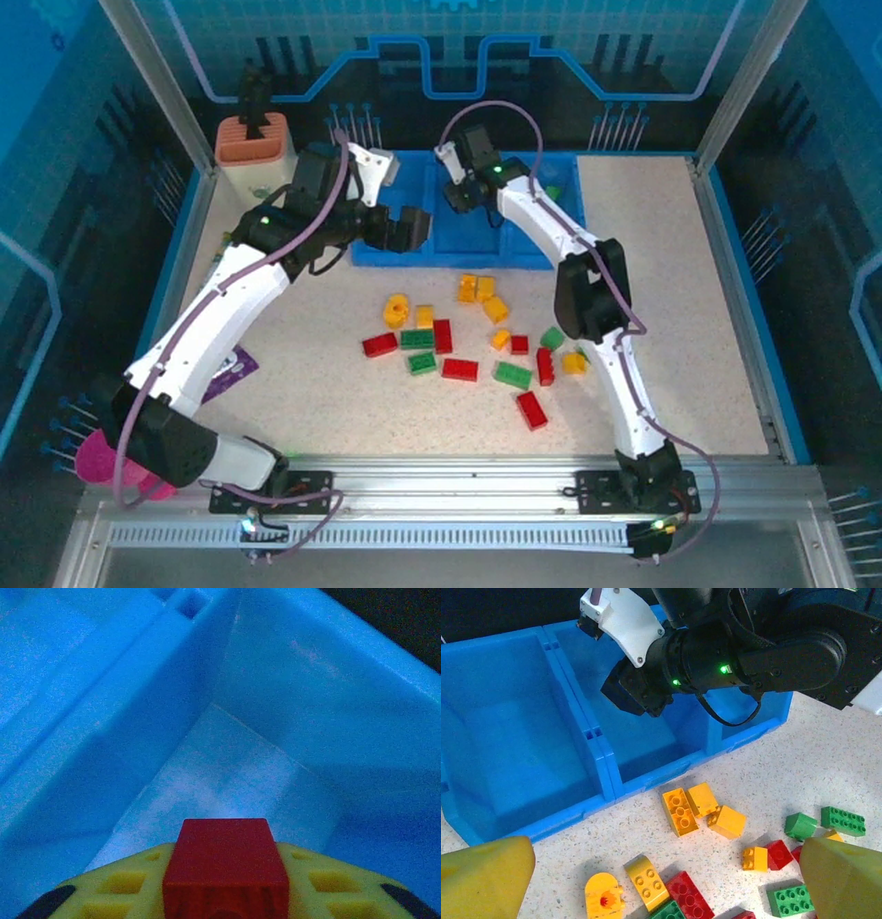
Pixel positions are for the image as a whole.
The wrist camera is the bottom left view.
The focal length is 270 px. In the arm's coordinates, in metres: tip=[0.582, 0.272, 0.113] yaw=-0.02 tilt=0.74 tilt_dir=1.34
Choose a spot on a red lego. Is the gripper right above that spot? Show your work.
Red lego: pixel (225, 864)
Spot straight below the gripper: (225, 856)
Error right in the picture ≈ -0.004 m
Error up in the picture ≈ 0.000 m
Picture right, in the arm's axes = (cos(yaw), sin(yaw)) = (cos(-0.02), sin(-0.02)) = (1.000, -0.020)
Picture up, in the arm's axes = (-sin(yaw), cos(yaw)) = (0.020, 1.000)
Move = error right × picture right + error up × picture up = -0.004 × (1.000, -0.020) + 0.000 × (0.020, 1.000) = (-0.004, 0.000) m
Target = tip + move = (0.582, 0.272) + (-0.004, 0.000) = (0.578, 0.272) m
Distance to move = √((-0.004)² + 0.000²) = 0.004 m
Lined up (within 0.02 m)? 0.004 < 0.02, so yes
